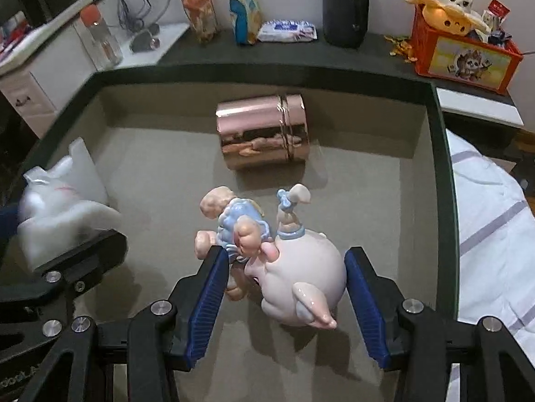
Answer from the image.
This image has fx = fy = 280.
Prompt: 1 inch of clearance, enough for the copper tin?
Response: no

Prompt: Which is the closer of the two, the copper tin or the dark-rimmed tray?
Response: dark-rimmed tray

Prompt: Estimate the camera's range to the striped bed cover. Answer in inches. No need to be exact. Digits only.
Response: 6

